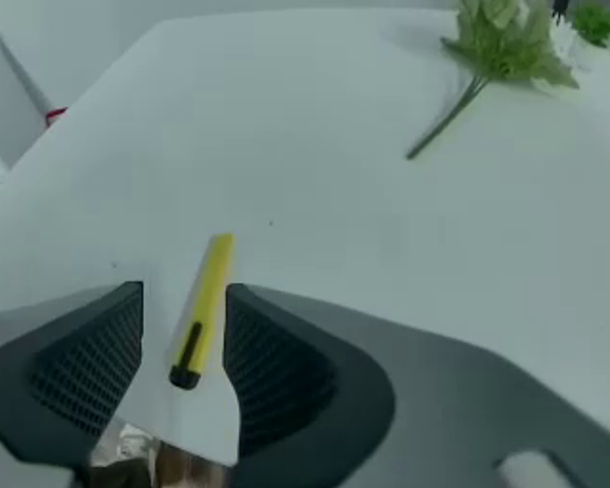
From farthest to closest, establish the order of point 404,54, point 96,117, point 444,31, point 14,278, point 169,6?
point 169,6
point 444,31
point 404,54
point 96,117
point 14,278

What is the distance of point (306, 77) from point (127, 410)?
0.343 meters

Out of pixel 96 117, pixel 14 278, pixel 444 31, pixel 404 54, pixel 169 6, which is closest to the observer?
pixel 14 278

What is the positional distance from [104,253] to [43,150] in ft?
0.623

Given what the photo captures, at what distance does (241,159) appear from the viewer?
9.30 inches

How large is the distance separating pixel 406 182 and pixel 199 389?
0.649 feet

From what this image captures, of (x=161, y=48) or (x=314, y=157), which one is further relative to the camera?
(x=161, y=48)

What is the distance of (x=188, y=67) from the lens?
316mm

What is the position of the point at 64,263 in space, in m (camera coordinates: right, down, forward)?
(-0.176, 0.028, 0.175)

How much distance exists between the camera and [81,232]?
18.8 cm

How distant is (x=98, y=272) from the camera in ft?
0.578

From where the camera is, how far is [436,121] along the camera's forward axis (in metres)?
0.271

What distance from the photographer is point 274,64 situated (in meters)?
0.318

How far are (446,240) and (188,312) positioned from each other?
0.573 feet

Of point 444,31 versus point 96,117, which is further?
point 444,31

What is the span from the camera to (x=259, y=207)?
215mm

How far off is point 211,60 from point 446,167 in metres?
0.312

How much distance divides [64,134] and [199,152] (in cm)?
19.0

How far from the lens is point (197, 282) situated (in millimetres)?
183

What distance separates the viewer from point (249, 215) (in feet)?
0.693

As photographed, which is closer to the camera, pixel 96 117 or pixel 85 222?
pixel 85 222

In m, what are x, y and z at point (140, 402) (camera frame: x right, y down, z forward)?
(-0.081, 0.095, 0.145)

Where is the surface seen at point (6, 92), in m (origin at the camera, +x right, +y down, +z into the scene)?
(-0.880, -0.407, 0.472)
